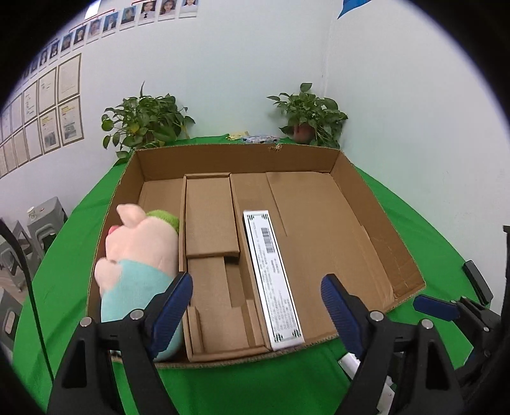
### What does the long white carton measure across?
3.6cm

### Out of the long white carton and the cardboard insert, which one is the farther away?
The cardboard insert

### Which one is closer to the lens, the pink plush pig or the open cardboard box, in this image?
The pink plush pig

